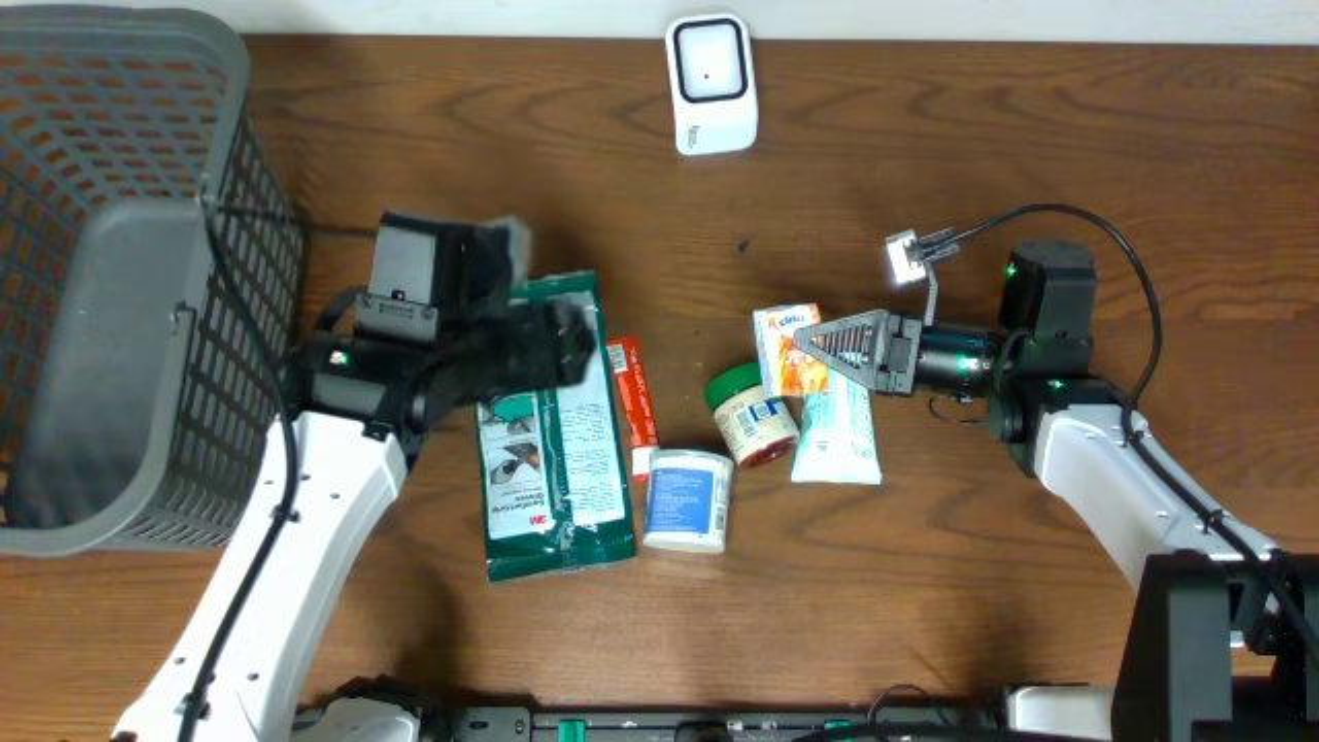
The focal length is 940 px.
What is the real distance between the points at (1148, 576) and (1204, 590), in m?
0.03
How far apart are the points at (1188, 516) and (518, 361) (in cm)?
42.6
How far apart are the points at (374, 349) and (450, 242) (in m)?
0.09
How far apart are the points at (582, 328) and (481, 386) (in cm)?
11.0
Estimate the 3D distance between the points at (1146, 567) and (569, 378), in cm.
38.5
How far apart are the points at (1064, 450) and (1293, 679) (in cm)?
17.7
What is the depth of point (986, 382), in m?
0.72
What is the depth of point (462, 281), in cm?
59.1
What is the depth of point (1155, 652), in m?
0.45
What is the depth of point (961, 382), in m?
0.73
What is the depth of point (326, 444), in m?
0.49
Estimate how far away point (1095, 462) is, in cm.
56.8
